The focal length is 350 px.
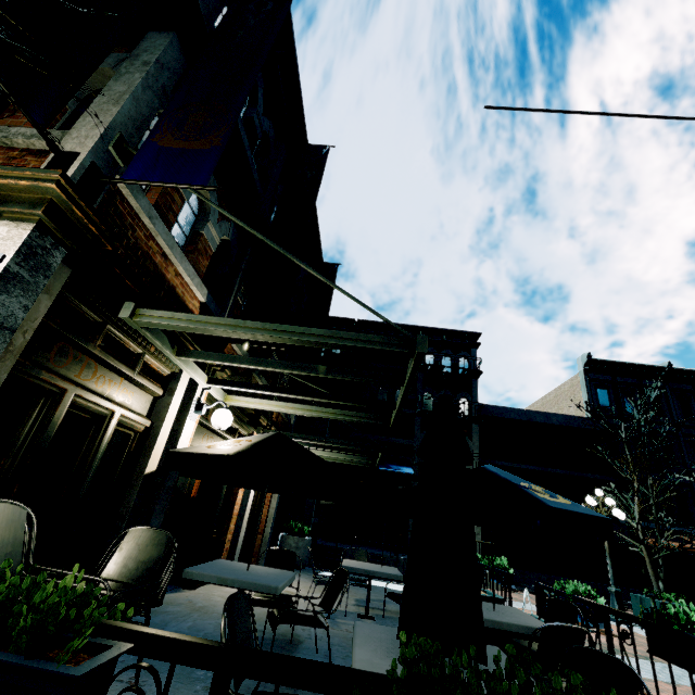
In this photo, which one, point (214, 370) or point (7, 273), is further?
point (214, 370)

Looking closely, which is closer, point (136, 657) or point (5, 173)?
point (5, 173)

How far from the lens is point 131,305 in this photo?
11.4ft

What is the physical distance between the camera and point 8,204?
8.34 ft

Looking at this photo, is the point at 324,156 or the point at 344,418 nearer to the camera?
the point at 344,418

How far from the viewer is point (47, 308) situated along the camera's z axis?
2855 millimetres

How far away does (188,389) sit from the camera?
5.14 metres

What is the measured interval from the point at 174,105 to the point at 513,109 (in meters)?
3.38

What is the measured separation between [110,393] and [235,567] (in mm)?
2689

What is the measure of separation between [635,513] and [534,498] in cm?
1248

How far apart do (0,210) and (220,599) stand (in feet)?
21.4

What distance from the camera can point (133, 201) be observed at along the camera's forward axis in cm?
359

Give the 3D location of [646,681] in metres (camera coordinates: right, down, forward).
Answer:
(4.75, 5.30, 5.52)

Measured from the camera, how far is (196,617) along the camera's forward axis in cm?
504

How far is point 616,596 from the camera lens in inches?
409

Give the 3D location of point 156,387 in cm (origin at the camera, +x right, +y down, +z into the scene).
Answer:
(-254, 53, 464)

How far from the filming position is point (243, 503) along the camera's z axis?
8.11 m

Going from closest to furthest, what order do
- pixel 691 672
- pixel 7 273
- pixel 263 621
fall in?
1. pixel 7 273
2. pixel 691 672
3. pixel 263 621

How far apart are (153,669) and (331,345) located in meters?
2.44

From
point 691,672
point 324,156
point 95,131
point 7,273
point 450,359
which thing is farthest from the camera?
point 450,359

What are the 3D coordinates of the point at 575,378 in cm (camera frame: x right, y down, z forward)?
(1684, 229, 2572)

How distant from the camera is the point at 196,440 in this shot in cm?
603

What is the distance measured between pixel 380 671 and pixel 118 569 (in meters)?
2.84
